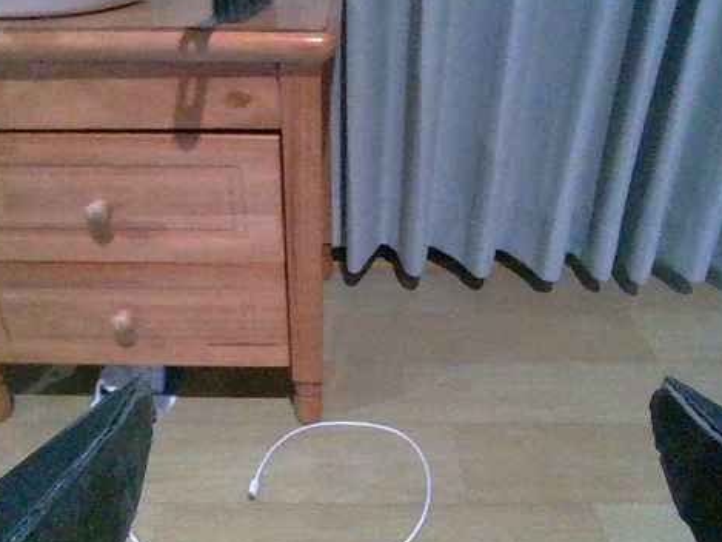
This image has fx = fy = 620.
Q1. the depth at pixel [693, 282]?
A1. 1175mm

Q2. Which has the lower depth value, pixel [687, 365] or pixel [190, 524]?
A2. Pixel [190, 524]

Q3. Pixel [601, 93] is how far from the camera?
A3. 909mm

Q4. Which is more close to camera, pixel [277, 538] or pixel [524, 413]?
A4. Pixel [277, 538]

